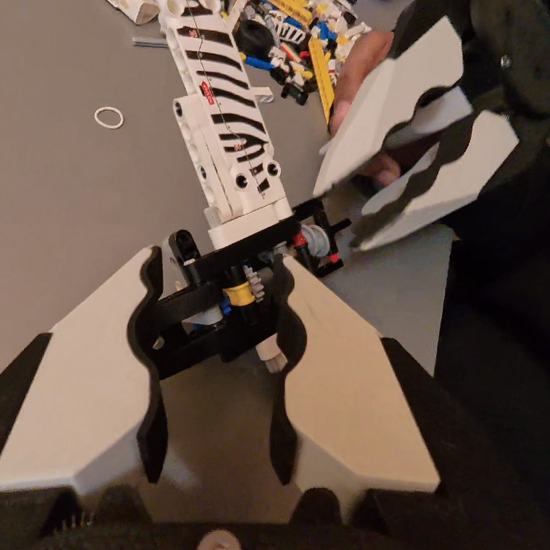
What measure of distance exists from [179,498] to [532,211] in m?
0.322

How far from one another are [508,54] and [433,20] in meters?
0.042

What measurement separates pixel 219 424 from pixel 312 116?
0.845 ft

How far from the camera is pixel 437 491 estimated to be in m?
0.064

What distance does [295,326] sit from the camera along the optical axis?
0.336ft

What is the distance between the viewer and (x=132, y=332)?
0.090m

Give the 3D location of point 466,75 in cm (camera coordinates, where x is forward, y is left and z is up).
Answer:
(20.7, -9.1, 9.6)

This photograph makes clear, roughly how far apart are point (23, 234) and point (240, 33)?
0.800ft

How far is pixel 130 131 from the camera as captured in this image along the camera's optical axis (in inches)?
9.14

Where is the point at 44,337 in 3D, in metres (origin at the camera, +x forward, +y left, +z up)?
(0.086, 0.056, -0.015)

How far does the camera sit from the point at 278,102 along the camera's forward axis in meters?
0.315

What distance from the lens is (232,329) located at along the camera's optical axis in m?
0.142

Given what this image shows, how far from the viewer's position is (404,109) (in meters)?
0.171

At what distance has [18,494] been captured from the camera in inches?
2.14

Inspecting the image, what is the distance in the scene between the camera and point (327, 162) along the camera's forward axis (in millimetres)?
164

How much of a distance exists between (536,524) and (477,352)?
0.230 metres

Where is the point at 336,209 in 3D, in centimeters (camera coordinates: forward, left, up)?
(28.7, -4.1, 4.6)
